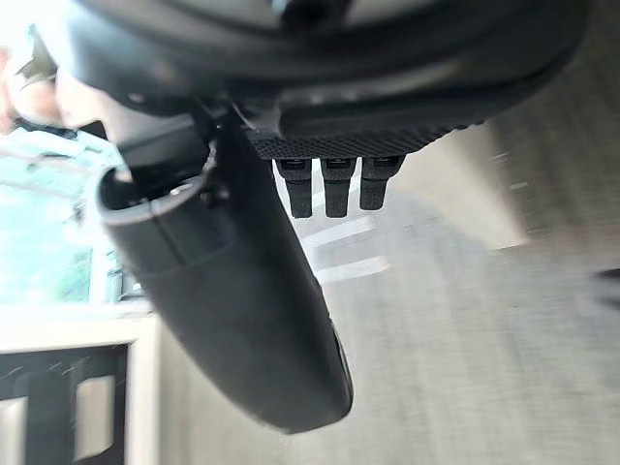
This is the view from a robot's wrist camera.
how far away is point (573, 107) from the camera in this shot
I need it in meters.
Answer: Approximately 0.546m
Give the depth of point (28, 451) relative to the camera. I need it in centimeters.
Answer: Approximately 102.0cm
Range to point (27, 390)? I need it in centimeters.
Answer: Approximately 107.7cm
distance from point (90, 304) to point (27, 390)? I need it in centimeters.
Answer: Approximately 37.9cm
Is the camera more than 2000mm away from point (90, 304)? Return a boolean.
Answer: False
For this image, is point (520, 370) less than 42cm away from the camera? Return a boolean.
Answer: False
